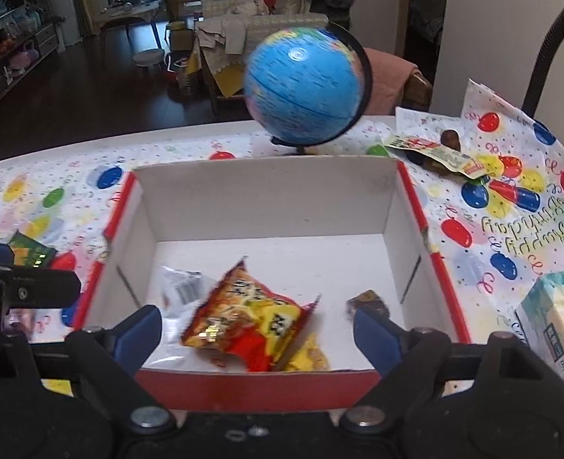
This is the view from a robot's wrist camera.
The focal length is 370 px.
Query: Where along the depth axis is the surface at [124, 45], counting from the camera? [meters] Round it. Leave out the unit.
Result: 3.32
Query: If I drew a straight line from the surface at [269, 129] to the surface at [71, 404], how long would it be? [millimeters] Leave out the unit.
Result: 384
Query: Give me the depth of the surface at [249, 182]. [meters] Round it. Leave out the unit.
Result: 0.37
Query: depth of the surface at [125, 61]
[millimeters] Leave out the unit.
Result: 2935
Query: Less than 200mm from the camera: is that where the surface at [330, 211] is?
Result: Nope
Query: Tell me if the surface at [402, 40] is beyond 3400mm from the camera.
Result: Nope
